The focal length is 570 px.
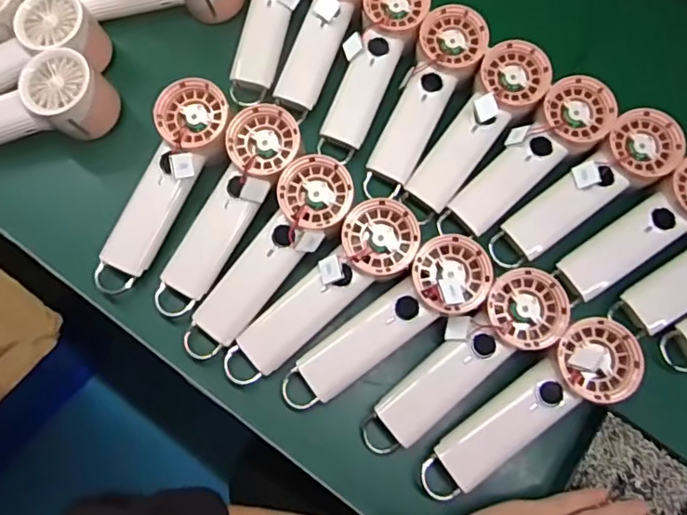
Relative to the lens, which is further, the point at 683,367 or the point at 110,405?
the point at 110,405

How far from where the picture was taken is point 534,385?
46.5 centimetres

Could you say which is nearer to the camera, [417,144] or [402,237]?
[402,237]

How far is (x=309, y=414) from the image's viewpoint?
47.7 centimetres

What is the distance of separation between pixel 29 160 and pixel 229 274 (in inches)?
8.86

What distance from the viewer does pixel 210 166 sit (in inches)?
20.21

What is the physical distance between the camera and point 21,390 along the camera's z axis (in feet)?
3.621

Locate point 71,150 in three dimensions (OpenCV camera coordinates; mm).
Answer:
(-254, -101, 524)

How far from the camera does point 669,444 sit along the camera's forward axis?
0.496 meters

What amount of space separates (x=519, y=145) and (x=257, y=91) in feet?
0.827

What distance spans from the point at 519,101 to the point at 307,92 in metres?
0.196

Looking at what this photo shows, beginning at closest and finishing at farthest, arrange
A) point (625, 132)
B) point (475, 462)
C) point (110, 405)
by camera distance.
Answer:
point (475, 462) → point (625, 132) → point (110, 405)

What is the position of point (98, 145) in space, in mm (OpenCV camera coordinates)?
(-232, -107, 531)

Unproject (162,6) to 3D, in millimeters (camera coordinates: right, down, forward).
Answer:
(-180, -250, 547)

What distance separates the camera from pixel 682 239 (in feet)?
1.697

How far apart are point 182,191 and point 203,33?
0.192 m

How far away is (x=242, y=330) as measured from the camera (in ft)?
1.565

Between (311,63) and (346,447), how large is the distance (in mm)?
346

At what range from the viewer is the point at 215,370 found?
19.06 inches

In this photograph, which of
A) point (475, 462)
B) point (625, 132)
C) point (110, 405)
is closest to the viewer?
point (475, 462)

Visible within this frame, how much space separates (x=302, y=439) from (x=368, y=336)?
98 millimetres

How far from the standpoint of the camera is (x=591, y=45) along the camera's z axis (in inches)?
26.43
